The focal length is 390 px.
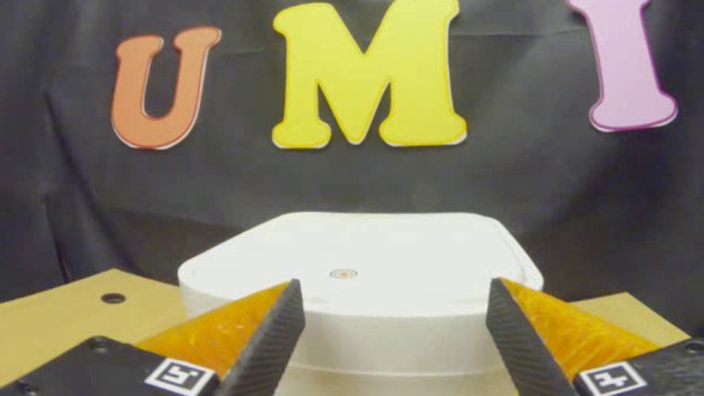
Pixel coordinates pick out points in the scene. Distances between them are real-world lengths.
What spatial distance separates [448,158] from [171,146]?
1.846ft

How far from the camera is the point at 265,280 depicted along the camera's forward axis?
20.1cm

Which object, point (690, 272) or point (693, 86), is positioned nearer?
point (693, 86)

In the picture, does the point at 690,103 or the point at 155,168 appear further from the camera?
the point at 155,168

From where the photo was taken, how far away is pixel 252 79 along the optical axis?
702 mm

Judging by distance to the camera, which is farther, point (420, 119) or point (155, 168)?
point (155, 168)

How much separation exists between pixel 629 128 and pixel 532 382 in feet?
1.979

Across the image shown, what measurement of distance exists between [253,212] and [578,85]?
0.638 meters

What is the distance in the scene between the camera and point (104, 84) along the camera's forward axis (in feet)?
2.585

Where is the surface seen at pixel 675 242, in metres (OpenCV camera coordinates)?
(0.583, 0.136, 0.526)

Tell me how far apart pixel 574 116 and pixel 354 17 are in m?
0.440

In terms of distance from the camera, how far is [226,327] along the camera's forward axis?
124mm

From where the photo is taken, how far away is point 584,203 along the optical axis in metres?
0.562

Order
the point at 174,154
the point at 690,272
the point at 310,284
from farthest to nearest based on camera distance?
the point at 174,154
the point at 690,272
the point at 310,284

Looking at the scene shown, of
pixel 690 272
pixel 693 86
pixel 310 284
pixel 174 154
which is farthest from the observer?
pixel 174 154

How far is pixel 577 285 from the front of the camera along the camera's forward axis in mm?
605

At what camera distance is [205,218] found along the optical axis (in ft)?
2.461

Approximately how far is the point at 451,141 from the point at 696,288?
24.43 inches

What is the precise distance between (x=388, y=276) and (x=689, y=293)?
28.86 inches

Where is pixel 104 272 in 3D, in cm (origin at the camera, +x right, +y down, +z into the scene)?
(-63.9, 25.5, 83.0)

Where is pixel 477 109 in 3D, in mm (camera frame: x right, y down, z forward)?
(207, -162, 596)

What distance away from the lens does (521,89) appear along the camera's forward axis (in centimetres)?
56.5

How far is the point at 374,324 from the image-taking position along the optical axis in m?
0.171
